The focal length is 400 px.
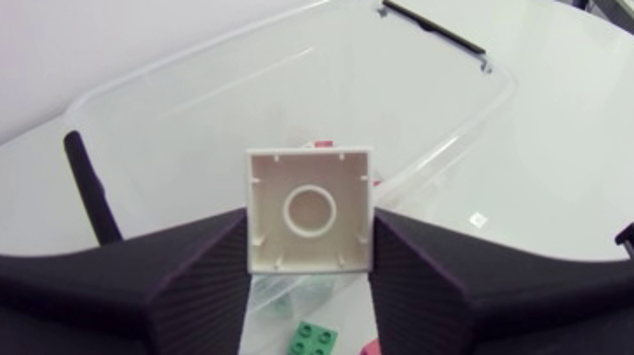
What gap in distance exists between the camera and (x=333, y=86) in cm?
38.4

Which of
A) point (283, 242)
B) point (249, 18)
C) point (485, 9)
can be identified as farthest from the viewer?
point (485, 9)

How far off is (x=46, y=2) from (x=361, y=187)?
0.509m

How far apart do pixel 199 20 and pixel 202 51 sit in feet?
1.067

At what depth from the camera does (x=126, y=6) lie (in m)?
0.464

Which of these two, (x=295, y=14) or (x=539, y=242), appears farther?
(x=539, y=242)

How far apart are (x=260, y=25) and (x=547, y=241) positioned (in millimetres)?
358

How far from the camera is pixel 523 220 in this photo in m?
0.386

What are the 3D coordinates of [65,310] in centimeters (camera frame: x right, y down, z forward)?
(-3.0, 1.8, 3.9)

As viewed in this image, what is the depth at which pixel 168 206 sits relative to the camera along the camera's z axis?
0.338m

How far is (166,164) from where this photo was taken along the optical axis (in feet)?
1.025

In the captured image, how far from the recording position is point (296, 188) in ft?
0.335

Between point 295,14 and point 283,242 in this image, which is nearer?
point 283,242

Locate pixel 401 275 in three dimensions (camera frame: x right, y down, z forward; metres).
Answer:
(0.017, 0.020, 0.075)

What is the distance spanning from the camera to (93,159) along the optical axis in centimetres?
20.9

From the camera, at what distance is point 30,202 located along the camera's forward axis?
0.389 m

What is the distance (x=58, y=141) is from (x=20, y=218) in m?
0.129

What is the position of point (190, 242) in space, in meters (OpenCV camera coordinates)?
(-0.023, 0.013, 0.070)

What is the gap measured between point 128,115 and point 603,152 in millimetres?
568

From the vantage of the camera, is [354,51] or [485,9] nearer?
[354,51]

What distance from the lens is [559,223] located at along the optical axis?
380 mm

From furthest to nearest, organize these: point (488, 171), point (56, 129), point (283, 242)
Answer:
point (56, 129), point (488, 171), point (283, 242)

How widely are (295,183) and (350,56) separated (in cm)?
29.6
